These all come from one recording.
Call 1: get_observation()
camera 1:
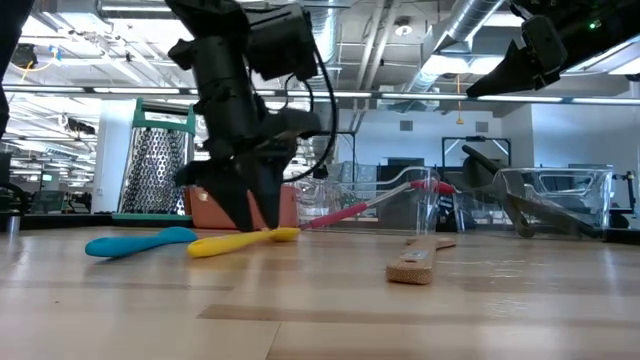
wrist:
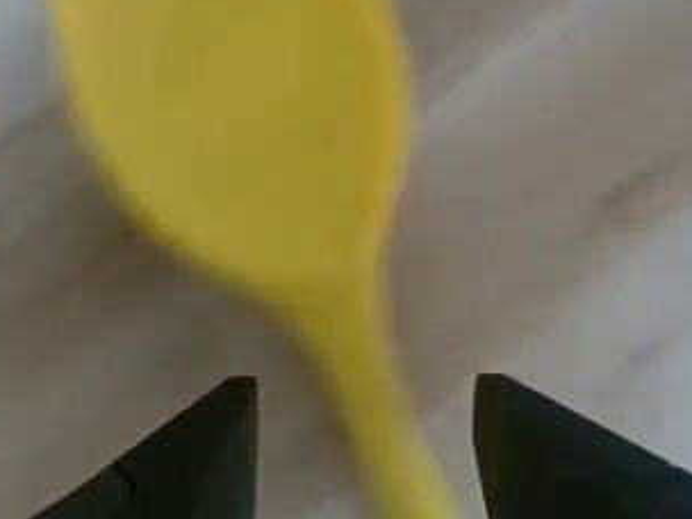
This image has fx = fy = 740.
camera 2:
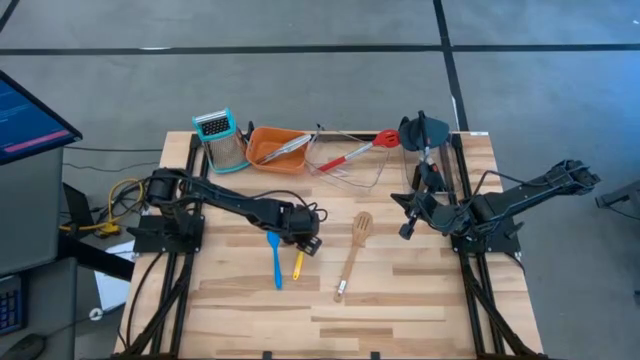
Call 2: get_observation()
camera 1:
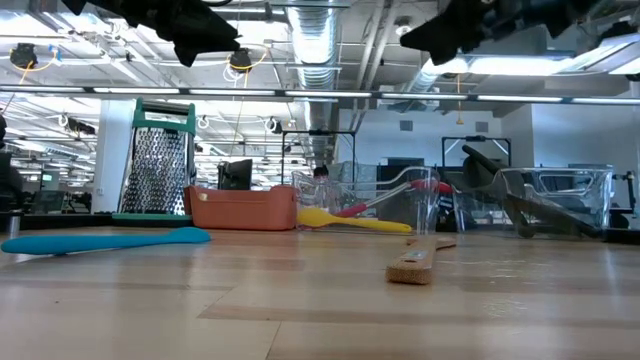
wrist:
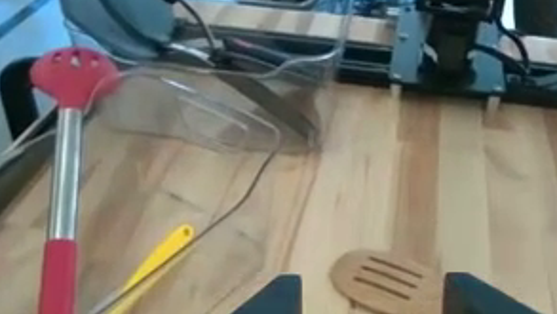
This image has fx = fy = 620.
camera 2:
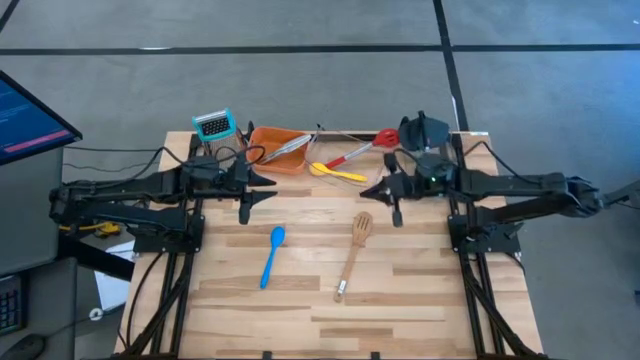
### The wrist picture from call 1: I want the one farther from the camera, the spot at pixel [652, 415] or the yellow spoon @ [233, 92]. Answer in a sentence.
Of the spot at pixel [652, 415] and the yellow spoon @ [233, 92], the more distant from the viewpoint is the spot at pixel [652, 415].

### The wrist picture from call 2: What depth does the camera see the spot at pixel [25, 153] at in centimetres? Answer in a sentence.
The distance from the camera to the spot at pixel [25, 153] is 56.5 centimeters.

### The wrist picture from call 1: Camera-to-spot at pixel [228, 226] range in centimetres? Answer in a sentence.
The spot at pixel [228, 226] lies at roughly 10.3 centimeters from the camera.

